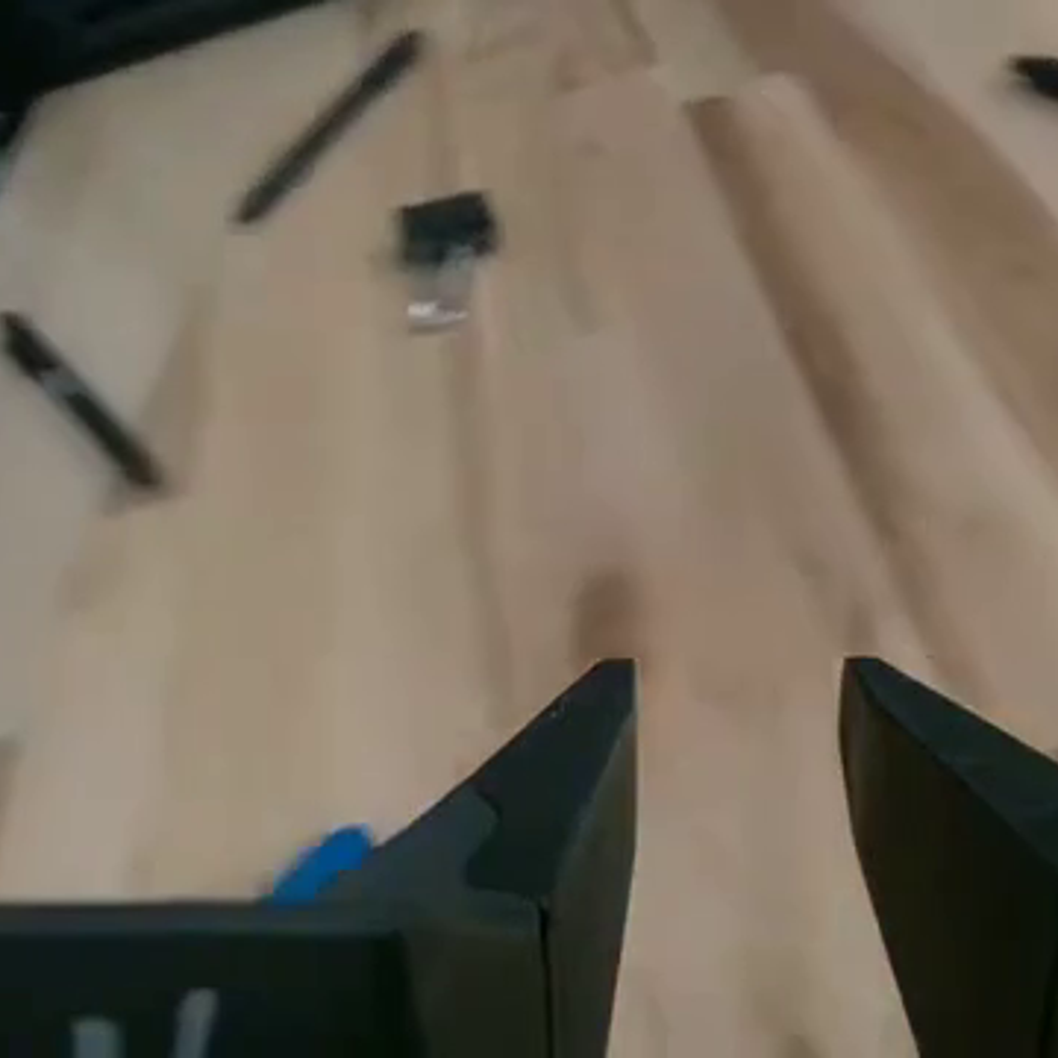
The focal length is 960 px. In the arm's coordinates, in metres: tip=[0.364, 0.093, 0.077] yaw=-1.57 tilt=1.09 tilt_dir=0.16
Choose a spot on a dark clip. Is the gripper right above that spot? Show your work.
Dark clip: pixel (439, 239)
Spot straight below the gripper: (851, 923)
Offset right in the image: about -0.110 m
Offset up in the image: about 0.229 m
Image right, in the arm's axes = (cos(yaw), sin(yaw)) = (cos(-1.57), sin(-1.57)) = (0.001, -1.000)
Image up, in the arm's axes = (-sin(yaw), cos(yaw)) = (1.000, 0.001)
Move = offset right * image right + offset up * image up = -0.110 * (0.001, -1.000) + 0.229 * (1.000, 0.001) = (0.229, 0.110) m
New position = tip + move = (0.364, 0.093) + (0.229, 0.110) = (0.593, 0.203) m
Length of the move = sqrt(0.229^2 + 0.110^2) = 0.254 m
Lined up (within 0.02 m)? 0.254 >= 0.02, so no
